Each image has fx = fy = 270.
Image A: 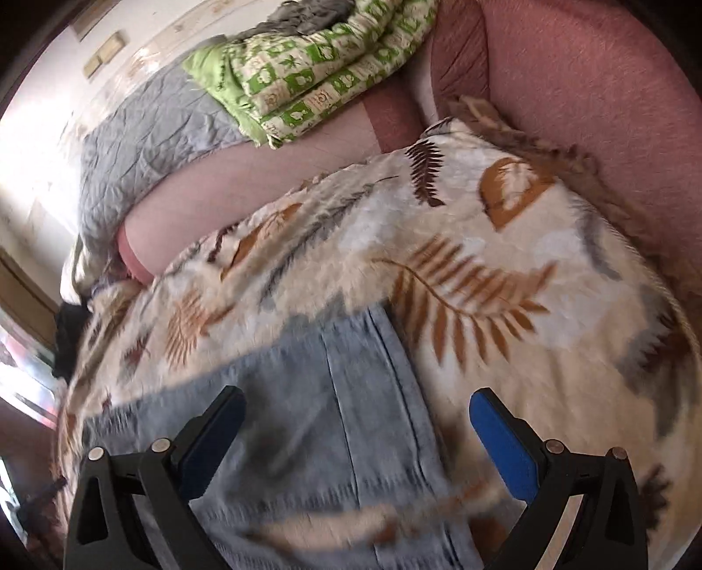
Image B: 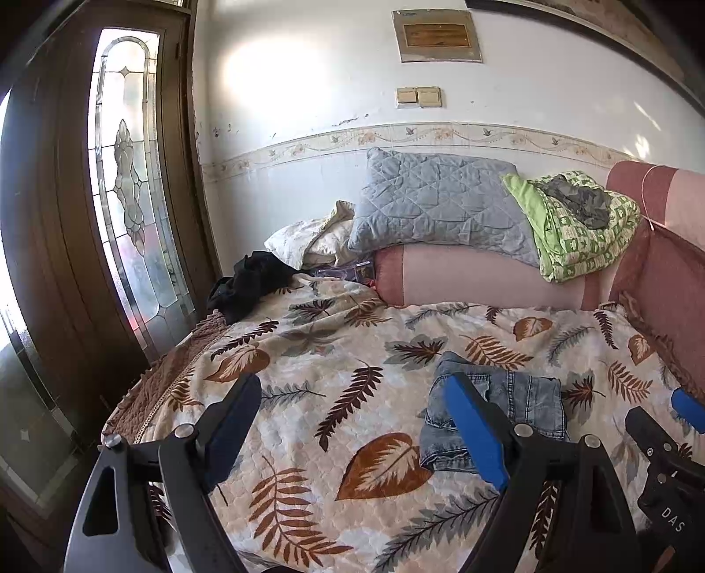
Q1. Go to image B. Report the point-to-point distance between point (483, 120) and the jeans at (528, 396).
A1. 94.7 cm

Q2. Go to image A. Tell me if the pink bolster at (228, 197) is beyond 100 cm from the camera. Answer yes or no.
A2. no

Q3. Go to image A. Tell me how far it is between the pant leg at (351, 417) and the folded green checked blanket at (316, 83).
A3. 44.0 cm

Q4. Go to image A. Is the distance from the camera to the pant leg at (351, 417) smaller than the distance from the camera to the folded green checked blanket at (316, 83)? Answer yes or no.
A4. yes

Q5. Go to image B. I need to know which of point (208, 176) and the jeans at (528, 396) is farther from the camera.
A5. point (208, 176)

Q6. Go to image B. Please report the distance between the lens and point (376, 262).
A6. 85.6 cm

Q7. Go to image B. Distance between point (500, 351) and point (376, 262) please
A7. 47.0 cm

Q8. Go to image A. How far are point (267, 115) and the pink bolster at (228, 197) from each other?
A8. 20.4 cm

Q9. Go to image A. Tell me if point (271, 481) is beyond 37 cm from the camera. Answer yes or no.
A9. no

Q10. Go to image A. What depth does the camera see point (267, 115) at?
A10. 34.7 cm

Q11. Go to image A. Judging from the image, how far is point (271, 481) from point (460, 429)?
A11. 14.9 cm

